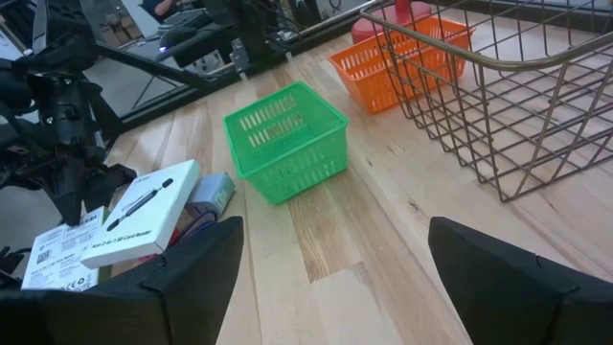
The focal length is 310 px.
Q1. How far into the scene is the green basket at <285, 141>, counting from the camera?
A1. Approximately 0.41 m.

Q2. Can you tell how far the spot at pixel <303, 193> is from the camera?
A2. Approximately 0.32 m.

Q3. the spot at pixel <268, 273> further than 0.14 m from cam
A3. Yes.

Q4. How far is the spot at pixel <459, 62> beyond the spot at pixel <305, 253> as seen from the camera?
A4. Approximately 0.11 m.

Q5. how far apart the green basket at <285, 141> and the spot at pixel <305, 253>
A5. Approximately 0.19 m.

Q6. The spot at pixel <447, 235> or the spot at pixel <115, 178>, which one's closer?
A6. The spot at pixel <447, 235>.

